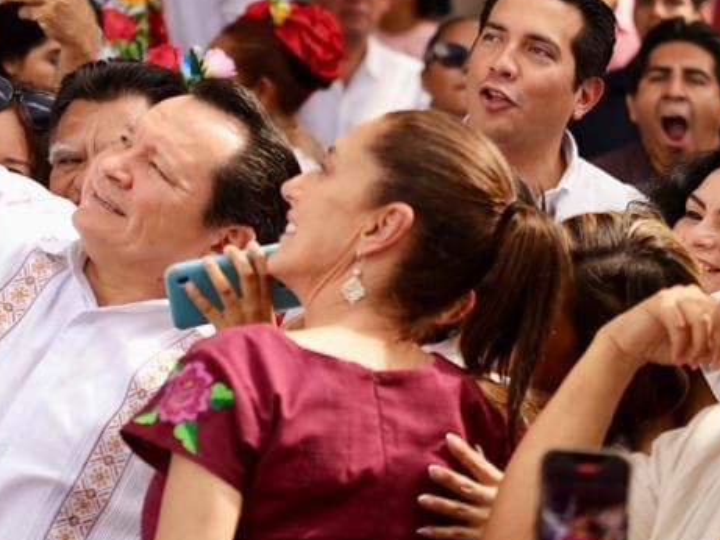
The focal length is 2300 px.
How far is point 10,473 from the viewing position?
3.40 meters

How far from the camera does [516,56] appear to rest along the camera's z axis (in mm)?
5260

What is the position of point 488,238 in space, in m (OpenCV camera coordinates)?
(0.18, -0.04, 3.22)

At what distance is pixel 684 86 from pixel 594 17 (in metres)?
1.16

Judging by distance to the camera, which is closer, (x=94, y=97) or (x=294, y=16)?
(x=94, y=97)

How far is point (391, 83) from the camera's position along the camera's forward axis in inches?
332

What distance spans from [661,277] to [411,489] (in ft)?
2.21

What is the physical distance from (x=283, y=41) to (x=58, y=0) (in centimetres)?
128

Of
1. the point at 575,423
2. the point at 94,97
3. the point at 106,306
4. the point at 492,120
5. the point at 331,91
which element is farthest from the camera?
the point at 331,91

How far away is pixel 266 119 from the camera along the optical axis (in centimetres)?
375

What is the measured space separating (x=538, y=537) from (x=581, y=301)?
4.00ft

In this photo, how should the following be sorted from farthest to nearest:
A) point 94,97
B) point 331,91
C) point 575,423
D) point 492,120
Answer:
point 331,91 → point 492,120 → point 94,97 → point 575,423

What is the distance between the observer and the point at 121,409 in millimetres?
3432

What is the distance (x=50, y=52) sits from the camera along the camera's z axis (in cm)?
588

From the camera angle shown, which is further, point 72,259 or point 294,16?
point 294,16

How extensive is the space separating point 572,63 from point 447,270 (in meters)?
2.16

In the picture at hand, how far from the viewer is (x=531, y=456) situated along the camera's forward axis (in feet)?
9.71

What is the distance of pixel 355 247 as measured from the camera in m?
3.23

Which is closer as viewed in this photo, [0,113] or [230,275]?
[230,275]

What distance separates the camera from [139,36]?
6.18m

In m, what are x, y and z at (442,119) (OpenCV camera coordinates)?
(0.12, -0.22, 3.29)

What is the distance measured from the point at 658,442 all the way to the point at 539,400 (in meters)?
0.60

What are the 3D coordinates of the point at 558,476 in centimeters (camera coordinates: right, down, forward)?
(21, 21, 241)
